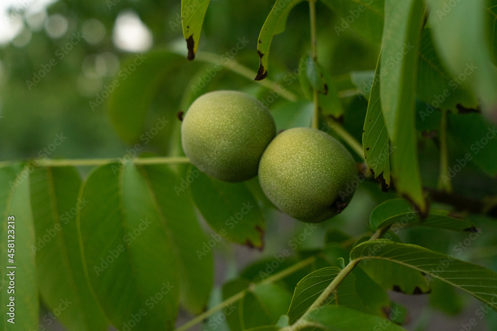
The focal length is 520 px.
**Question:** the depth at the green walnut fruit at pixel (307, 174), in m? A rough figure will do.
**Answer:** about 0.22 meters

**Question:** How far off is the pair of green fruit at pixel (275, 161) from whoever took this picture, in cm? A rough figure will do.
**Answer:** about 23 centimeters

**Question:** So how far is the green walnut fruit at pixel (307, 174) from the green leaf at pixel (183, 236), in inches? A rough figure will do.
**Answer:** about 3 inches

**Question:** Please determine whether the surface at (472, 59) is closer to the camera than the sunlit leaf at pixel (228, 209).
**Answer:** yes

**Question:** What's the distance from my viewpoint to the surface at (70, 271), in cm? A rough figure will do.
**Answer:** about 27 centimeters

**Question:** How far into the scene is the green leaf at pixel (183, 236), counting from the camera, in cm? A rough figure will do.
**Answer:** about 27 centimeters

